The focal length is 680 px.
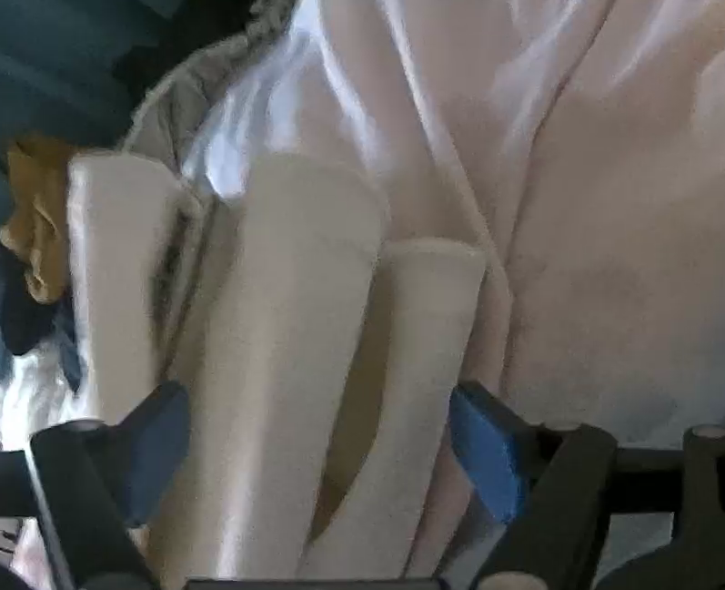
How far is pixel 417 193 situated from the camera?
0.25 metres

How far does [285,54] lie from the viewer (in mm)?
398

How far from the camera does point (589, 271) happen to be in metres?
0.19

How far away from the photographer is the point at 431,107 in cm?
25.2

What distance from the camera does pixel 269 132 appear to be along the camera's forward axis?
1.151ft

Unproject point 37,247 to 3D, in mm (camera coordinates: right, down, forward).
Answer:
(-532, -72, 1021)

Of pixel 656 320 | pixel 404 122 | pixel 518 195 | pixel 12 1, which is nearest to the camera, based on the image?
pixel 656 320

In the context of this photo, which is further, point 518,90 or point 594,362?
point 518,90

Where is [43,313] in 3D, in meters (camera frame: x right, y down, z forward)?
(-0.554, 0.040, 1.090)

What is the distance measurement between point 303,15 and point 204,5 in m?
0.98

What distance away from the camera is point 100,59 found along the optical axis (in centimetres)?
133.4

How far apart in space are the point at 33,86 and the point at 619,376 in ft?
4.68

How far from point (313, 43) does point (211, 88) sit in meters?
0.66

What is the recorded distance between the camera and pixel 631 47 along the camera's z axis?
0.668 feet

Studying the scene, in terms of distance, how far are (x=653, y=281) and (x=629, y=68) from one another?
0.08 meters

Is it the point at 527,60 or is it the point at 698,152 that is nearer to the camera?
the point at 698,152

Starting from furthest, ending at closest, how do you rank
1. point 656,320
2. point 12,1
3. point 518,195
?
point 12,1 → point 518,195 → point 656,320

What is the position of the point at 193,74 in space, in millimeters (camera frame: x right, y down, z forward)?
(-258, -337, 978)

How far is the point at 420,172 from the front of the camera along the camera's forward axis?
9.80 inches

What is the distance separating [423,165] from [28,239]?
1.01 m

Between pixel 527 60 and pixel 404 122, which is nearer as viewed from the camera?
pixel 527 60

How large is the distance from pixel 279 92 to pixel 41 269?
2.621 feet

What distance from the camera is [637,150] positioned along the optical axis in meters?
0.19
